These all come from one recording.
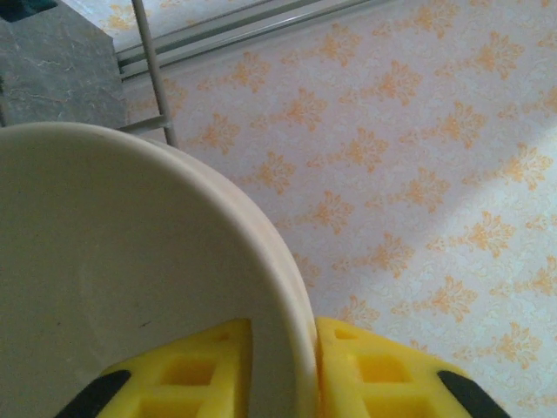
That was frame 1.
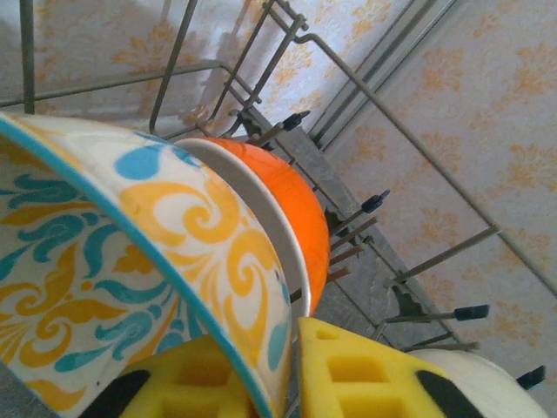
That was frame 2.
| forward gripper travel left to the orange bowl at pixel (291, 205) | 5.9 cm. |
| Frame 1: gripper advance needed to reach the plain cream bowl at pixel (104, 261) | 3.2 cm. |
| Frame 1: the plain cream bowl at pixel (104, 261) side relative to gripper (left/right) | Left. |
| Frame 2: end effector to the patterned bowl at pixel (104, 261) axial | 3.8 cm. |
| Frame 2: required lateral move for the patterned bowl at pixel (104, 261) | Left. |
